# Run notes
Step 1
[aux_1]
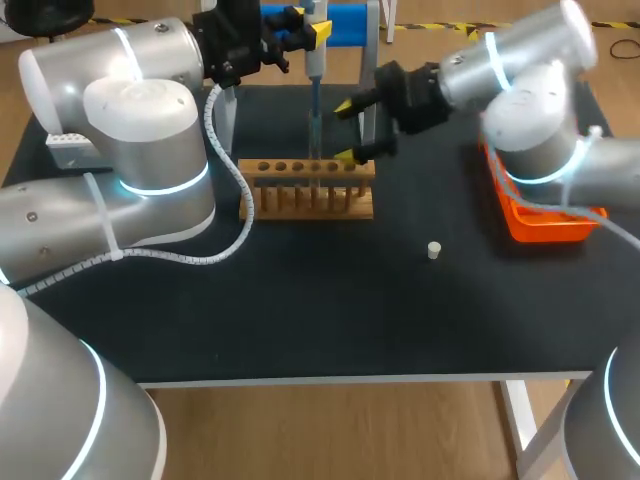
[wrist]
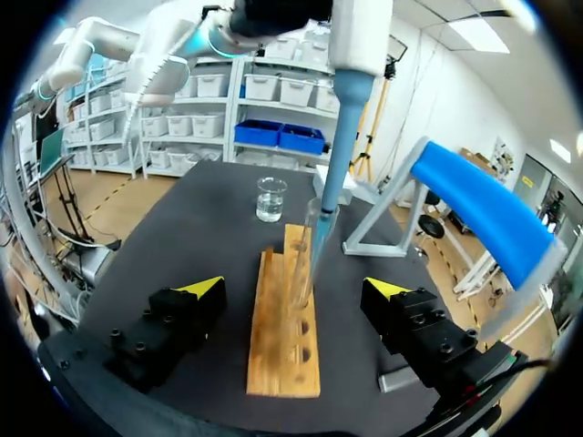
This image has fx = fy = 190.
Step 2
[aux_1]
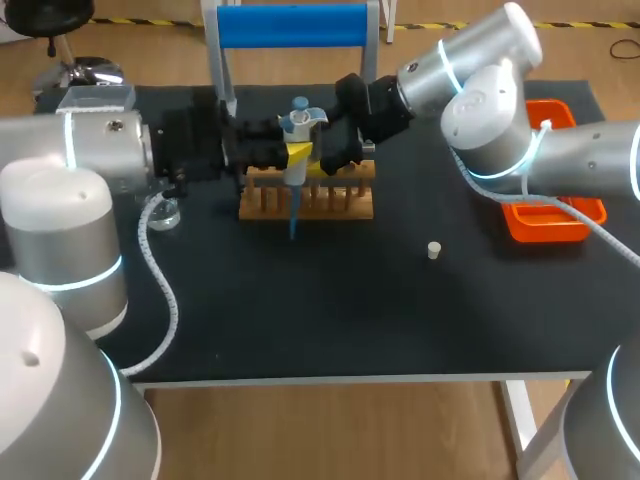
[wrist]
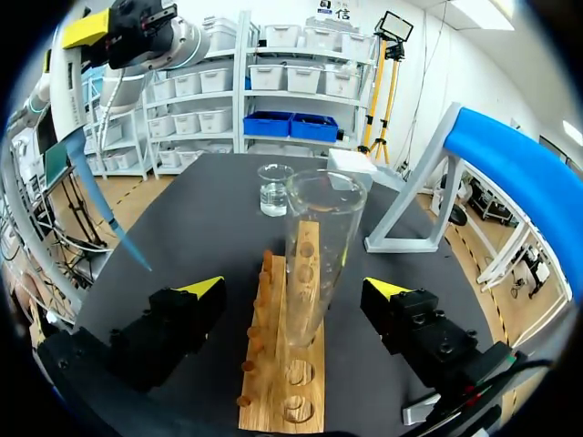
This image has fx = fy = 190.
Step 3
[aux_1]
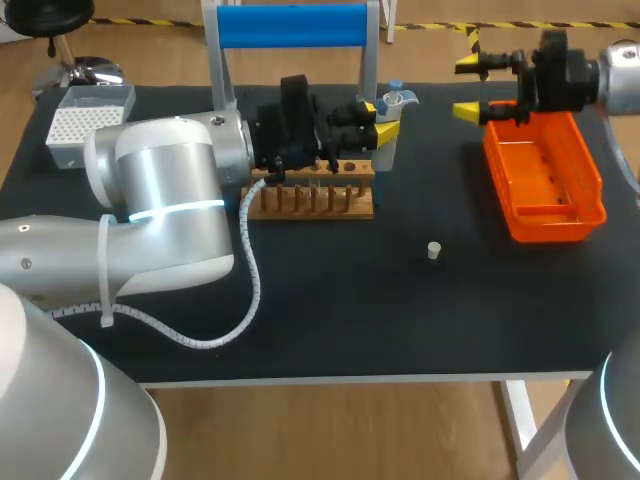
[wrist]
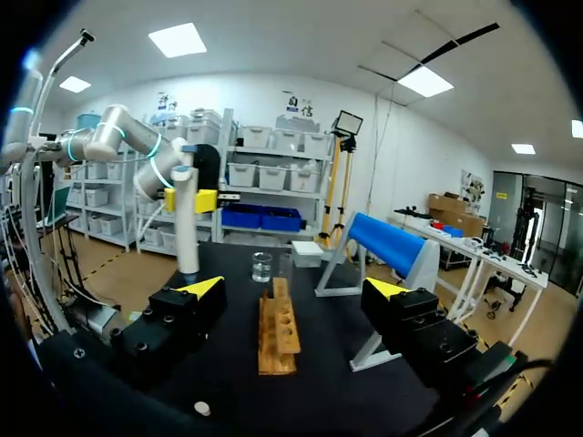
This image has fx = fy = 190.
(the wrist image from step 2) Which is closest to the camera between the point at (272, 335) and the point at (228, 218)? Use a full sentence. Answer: In the comparison between the point at (272, 335) and the point at (228, 218), the closer to the camera is the point at (272, 335).
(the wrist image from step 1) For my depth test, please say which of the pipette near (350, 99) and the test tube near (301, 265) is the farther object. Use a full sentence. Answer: Comparing the test tube near (301, 265) and the pipette near (350, 99), the more distant object is the test tube.
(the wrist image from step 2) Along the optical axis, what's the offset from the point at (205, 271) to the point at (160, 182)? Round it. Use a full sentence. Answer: The range offset of the point at (160, 182) beyond the point at (205, 271) is 164 cm.
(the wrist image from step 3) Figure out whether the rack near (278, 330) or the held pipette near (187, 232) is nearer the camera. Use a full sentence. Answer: Looking at the held pipette near (187, 232) and the rack near (278, 330), the camera sits closer to the held pipette.
